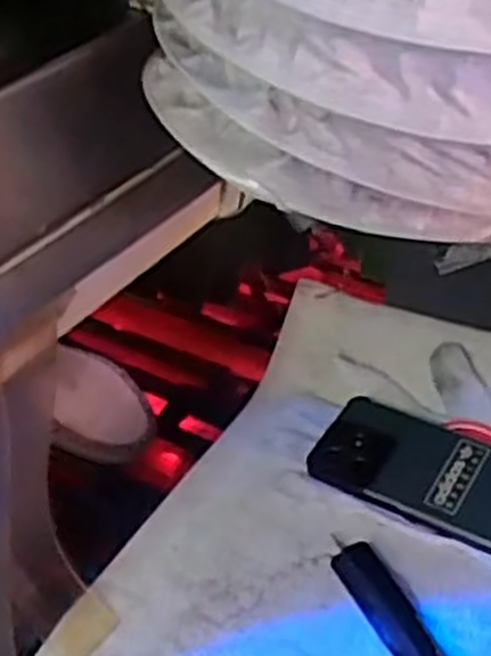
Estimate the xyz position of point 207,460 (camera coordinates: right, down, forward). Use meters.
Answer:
(-0.028, 0.097, 0.659)

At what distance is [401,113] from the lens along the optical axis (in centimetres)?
38.5

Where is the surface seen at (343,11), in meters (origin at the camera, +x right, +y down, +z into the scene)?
(0.038, -0.123, 0.355)

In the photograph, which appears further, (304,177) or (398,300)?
(398,300)

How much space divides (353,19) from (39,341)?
23.5 cm

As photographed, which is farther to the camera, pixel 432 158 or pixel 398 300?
pixel 398 300

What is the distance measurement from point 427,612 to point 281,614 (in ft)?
0.298

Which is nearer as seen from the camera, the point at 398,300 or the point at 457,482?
the point at 457,482

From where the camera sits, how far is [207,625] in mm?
562

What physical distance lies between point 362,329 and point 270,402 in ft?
0.305

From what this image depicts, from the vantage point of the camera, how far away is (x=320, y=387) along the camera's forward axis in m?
0.701

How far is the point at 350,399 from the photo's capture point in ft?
2.242

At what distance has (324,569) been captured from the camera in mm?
586

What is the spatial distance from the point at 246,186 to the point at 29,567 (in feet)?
0.907

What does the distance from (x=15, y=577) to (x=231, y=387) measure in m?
0.309

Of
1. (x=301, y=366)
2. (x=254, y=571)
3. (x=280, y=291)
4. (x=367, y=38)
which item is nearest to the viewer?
(x=367, y=38)

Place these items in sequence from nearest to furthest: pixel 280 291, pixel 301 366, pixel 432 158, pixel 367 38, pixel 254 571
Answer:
pixel 367 38 → pixel 432 158 → pixel 254 571 → pixel 301 366 → pixel 280 291

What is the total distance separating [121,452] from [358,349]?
207 mm

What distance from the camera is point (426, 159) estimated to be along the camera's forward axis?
40.9cm

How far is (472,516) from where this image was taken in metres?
0.584

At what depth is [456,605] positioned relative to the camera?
1.811 feet

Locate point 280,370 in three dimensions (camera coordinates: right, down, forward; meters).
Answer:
(0.028, 0.033, 0.706)

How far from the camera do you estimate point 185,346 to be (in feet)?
2.853
